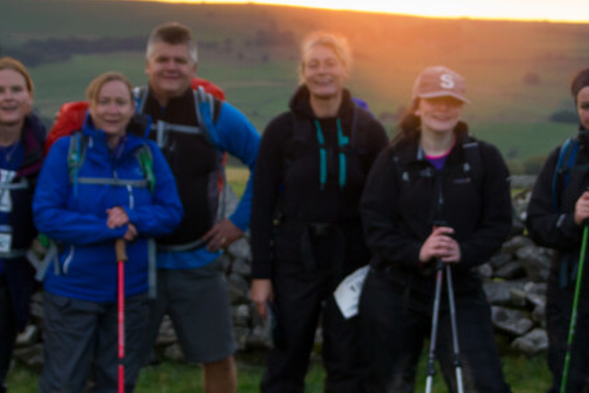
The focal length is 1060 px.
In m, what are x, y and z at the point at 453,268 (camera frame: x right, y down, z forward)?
(0.85, 0.39, 5.64)

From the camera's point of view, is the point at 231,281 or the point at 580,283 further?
the point at 231,281

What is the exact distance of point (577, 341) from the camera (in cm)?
564

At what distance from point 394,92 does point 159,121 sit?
2098 inches

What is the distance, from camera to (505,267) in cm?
941

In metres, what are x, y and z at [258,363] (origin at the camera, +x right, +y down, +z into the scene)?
(-0.31, 1.45, 9.27)

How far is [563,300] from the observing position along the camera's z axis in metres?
5.73

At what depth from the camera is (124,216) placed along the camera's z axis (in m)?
5.74

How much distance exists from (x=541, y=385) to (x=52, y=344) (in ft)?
14.2

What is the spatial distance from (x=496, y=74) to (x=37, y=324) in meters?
66.2

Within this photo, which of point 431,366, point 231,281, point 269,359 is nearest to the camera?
point 431,366

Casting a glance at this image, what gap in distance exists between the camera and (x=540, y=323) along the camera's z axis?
919 cm

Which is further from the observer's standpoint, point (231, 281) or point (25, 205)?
point (231, 281)

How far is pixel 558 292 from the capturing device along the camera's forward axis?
5.77m

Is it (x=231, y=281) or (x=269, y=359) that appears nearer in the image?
(x=269, y=359)

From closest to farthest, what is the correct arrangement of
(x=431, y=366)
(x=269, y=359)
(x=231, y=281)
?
(x=431, y=366) < (x=269, y=359) < (x=231, y=281)

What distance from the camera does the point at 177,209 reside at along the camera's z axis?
5975 millimetres

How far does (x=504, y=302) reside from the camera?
9.28 meters

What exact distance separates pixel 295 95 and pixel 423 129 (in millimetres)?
845

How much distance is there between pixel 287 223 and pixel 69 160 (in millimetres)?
1268

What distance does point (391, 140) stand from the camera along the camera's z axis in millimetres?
5746

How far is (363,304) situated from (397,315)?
0.71 ft

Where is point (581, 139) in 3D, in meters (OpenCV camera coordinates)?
(1.56, -0.31, 5.68)
